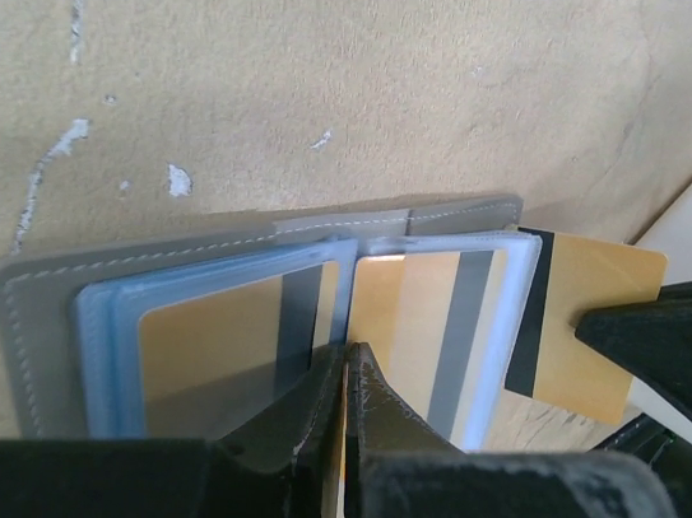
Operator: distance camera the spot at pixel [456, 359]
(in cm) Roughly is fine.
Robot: about 17 cm
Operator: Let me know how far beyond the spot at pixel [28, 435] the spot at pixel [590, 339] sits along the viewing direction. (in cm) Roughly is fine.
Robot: about 6 cm
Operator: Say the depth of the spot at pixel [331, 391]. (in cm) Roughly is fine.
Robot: about 10 cm
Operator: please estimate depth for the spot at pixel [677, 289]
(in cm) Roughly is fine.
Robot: about 15 cm
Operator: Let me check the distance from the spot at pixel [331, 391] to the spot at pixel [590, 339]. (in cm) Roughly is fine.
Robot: about 11 cm
